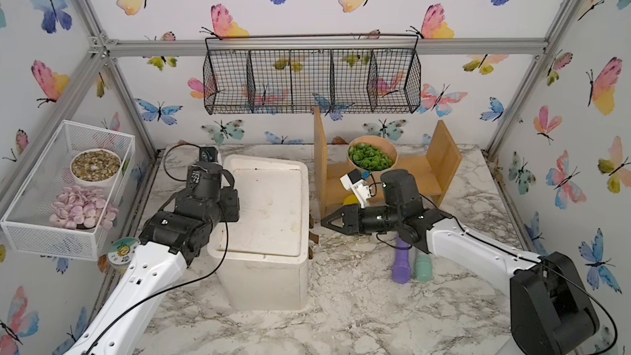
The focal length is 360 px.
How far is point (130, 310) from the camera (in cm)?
44.1
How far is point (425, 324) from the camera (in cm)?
86.7
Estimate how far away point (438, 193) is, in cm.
103.9
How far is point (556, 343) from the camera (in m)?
0.458
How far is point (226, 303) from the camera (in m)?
0.883
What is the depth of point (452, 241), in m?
0.592
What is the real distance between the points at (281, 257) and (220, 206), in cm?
15.7
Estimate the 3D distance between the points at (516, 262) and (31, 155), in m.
0.856
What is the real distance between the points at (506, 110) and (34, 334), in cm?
138.0
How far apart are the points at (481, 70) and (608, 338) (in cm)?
73.7
